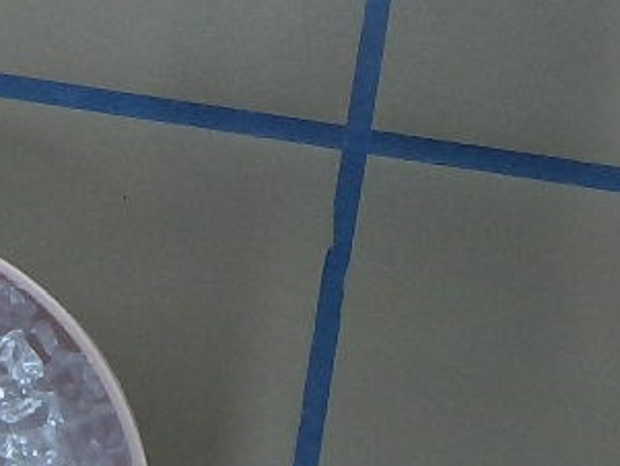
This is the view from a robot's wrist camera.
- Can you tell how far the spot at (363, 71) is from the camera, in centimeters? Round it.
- 39 cm
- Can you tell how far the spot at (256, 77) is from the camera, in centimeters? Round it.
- 39 cm
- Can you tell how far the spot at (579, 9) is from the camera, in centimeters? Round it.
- 39 cm
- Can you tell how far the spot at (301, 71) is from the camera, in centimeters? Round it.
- 39 cm
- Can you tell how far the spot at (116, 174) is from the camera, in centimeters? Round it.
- 39 cm
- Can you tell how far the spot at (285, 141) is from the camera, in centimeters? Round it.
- 39 cm
